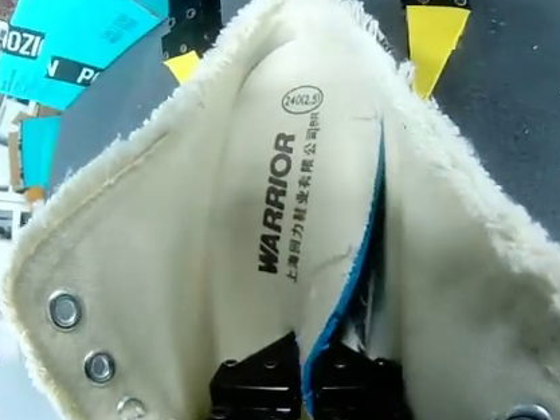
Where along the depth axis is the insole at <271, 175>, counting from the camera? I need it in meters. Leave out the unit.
0.101
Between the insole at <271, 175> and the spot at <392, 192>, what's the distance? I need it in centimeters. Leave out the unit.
4.3
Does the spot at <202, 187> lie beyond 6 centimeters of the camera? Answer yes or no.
Yes
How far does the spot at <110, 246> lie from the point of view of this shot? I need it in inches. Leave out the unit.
2.5
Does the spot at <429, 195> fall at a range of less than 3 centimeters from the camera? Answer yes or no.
No
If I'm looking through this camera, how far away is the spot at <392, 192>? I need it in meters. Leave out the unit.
0.078
